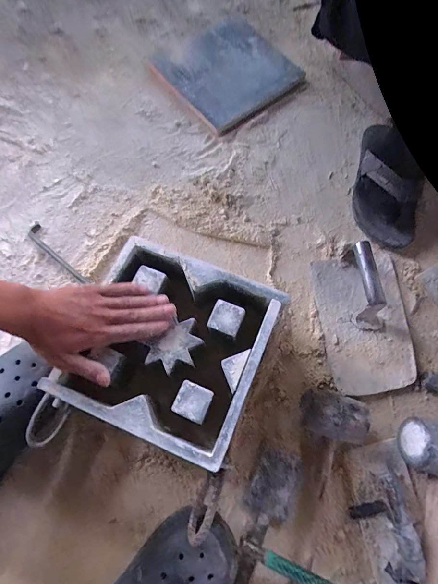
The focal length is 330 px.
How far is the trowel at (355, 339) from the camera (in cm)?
52.0
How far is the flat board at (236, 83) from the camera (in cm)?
73.2
